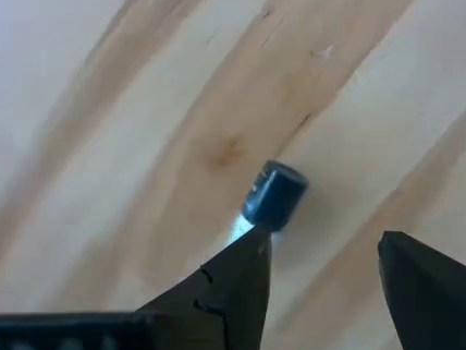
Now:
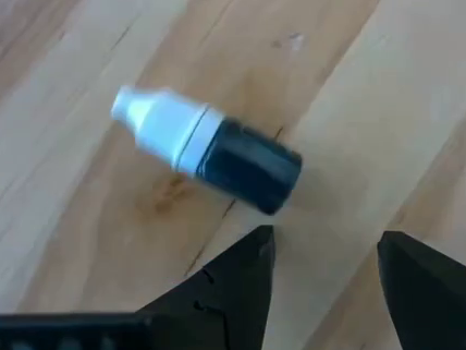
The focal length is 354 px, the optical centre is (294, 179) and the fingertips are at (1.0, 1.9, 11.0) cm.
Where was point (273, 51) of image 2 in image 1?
[309, 58]
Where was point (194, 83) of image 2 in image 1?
[251, 79]
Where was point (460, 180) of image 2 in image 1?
[450, 171]
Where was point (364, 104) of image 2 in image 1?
[374, 103]
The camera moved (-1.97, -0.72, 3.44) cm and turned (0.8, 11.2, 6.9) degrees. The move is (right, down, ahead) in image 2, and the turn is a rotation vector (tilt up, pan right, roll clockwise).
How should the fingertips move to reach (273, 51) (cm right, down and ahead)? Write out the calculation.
Same point in image 1: (309, 58)
Lens distortion: small
Without the rotation = (309, 58) rotated by (-0.8, -11.2, -6.9) degrees = (225, 65)
Parallax in x = 225 - 273 = -48 px
Pixels from centre = 225 - 294 = -69 px
Depth = (focal length * move right - pixels from centre * move ahead) / parallax = (354 * (-1.97) - (-69) * 3.44) / (-48) = (-697.38 - (-237.36)) / (-48) = -460.02 / (-48) = 9.6 cm
Right of the camera = (x - centre x) * depth / focal length = (273 - 294) * 9.6 / 354 = -0.6 cm
Down from the camera = (y - centre y) * depth / focal length = (51 - 179) * 9.6 / 354 = -3.5 cm
Offset = (right, down, depth) - fingertips = (-0.6, -3.5, 9.6) - (1.0, 1.9, 11.0) = (-1.6, -5.4, -1.4) cm
Between the fingers? no
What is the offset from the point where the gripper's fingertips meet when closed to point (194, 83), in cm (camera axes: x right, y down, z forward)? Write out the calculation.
Same point in image 1: (251, 79)
Lens distortion: small
Without the rotation = (251, 79) rotated by (-0.8, -11.2, -6.9) degrees = (166, 90)
Parallax in x = 166 - 194 = -28 px
Pixels from centre = 166 - 294 = -128 px
Depth = (focal length * move right - pixels from centre * move ahead) / parallax = (354 * (-1.97) - (-128) * 3.44) / (-28) = (-697.38 - (-440.32)) / (-28) = -257.06 / (-28) = 9.2 cm
Right of the camera = (x - centre x) * depth / focal length = (194 - 294) * 9.2 / 354 = -2.6 cm
Down from the camera = (y - centre y) * depth / focal length = (83 - 179) * 9.2 / 354 = -2.5 cm
Offset = (right, down, depth) - fingertips = (-2.6, -2.5, 9.2) - (1.0, 1.9, 11.0) = (-3.6, -4.4, -1.8) cm
Between the fingers? no
